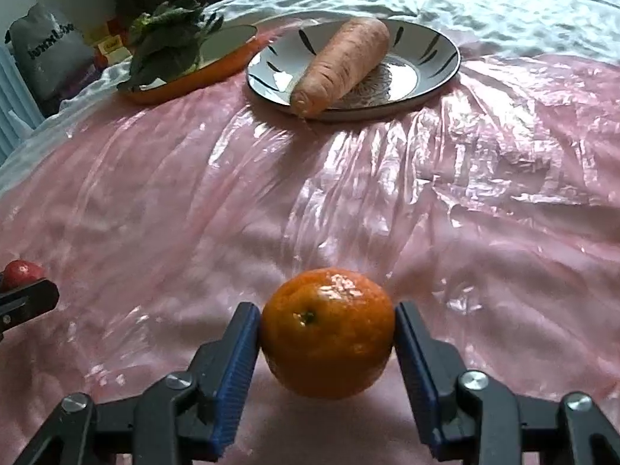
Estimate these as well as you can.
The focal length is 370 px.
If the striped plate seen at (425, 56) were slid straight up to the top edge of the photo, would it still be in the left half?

no

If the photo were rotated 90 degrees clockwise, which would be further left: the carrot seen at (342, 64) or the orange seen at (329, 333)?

the orange

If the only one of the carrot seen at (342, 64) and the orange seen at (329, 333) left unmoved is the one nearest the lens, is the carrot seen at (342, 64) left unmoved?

no

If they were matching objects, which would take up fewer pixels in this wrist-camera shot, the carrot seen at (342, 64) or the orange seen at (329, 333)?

the carrot

